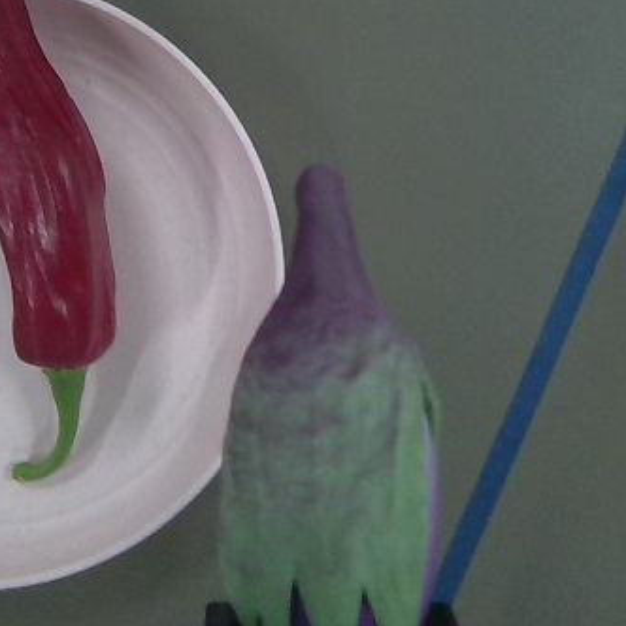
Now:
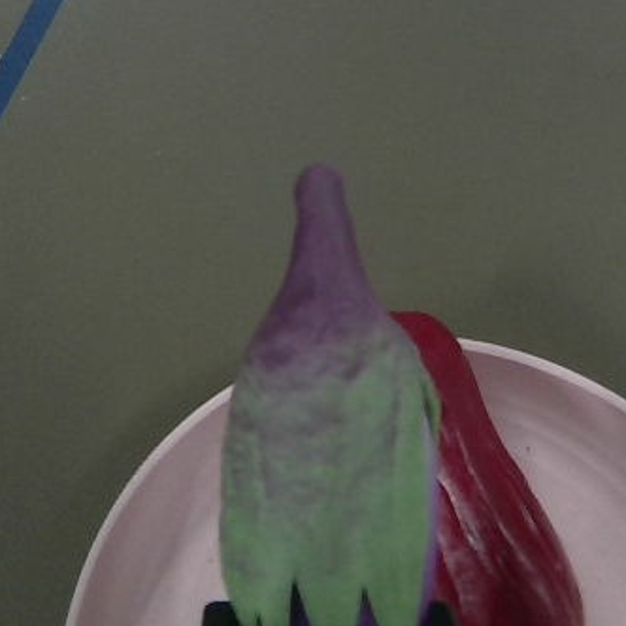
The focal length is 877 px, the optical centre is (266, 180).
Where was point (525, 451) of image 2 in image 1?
[83, 83]
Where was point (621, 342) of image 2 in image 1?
[171, 3]
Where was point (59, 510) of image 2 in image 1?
out of view
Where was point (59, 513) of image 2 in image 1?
out of view
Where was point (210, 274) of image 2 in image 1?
out of view
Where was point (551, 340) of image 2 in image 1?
[116, 1]
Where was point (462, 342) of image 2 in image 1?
out of view
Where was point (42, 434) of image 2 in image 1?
out of view
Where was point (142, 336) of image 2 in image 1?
out of view
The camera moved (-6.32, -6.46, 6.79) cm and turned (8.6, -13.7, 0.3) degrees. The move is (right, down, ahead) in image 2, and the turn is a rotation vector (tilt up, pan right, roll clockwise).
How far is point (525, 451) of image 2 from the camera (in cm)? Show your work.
Match in image 1: (83, 83)
Lens distortion: small
Corrected for the turn = (83, 83) rotated by (-8.6, 13.7, -0.3) degrees = (296, 217)
Disparity in y = 217 - 451 = -234 px
Pixels from centre = 217 - 180 = 37 px
Depth = (focal length × move down - pixels from centre × move ahead) / disparity = (877 × (-6.46) - 37 × 6.79) / (-234) = (-5665.42 - 251.23) / (-234) = -5916.65 / (-234) = 25.3 cm
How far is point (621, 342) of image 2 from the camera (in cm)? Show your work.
Match in image 1: (171, 3)
Lens distortion: small
Corrected for the turn = (171, 3) rotated by (-8.6, 13.7, -0.3) degrees = (381, 137)
Disparity in x = 381 - 621 = -240 px
Pixels from centre = 381 - 266 = 115 px
Depth = (focal length × move right - pixels from centre × move ahead) / disparity = (877 × (-6.32) - 115 × 6.79) / (-240) = (-5542.64 - 780.85) / (-240) = -6323.49 / (-240) = 26.3 cm
